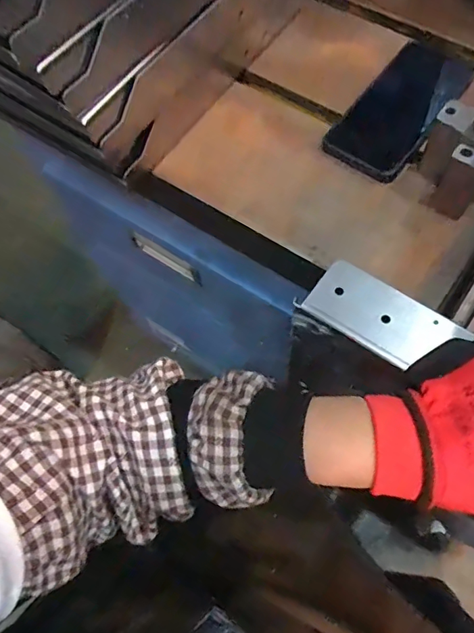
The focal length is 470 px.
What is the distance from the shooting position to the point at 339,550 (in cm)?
54.7

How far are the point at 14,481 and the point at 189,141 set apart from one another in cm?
35.4

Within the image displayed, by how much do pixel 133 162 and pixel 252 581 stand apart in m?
0.412

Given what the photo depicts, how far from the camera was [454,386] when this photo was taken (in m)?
0.250

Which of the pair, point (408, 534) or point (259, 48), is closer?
point (259, 48)

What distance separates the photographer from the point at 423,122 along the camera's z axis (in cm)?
46.1

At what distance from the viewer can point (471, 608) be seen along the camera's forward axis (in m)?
0.910

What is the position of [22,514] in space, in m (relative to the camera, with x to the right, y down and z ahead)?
(-0.104, 0.097, 0.229)

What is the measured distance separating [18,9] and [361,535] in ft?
3.425

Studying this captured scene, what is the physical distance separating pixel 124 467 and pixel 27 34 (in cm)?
28.1

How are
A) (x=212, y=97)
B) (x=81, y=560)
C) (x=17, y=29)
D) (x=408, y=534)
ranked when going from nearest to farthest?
1. (x=81, y=560)
2. (x=17, y=29)
3. (x=212, y=97)
4. (x=408, y=534)

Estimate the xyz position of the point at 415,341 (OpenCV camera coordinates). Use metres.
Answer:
(0.112, 0.016, 0.290)

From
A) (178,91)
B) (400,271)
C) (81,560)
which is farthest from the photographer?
(178,91)

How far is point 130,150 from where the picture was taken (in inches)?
17.15

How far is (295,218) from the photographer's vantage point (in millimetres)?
444

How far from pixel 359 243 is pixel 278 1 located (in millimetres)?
271

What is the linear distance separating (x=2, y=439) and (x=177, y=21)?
1.155 feet

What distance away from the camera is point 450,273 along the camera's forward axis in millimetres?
398

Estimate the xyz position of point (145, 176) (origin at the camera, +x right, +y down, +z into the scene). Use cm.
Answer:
(-8.5, -13.0, 46.2)

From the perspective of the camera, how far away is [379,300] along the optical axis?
0.308 meters

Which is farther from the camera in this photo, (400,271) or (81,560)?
(400,271)

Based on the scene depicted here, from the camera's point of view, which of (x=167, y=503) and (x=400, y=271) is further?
(x=400, y=271)

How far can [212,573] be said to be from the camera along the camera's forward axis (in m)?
0.429
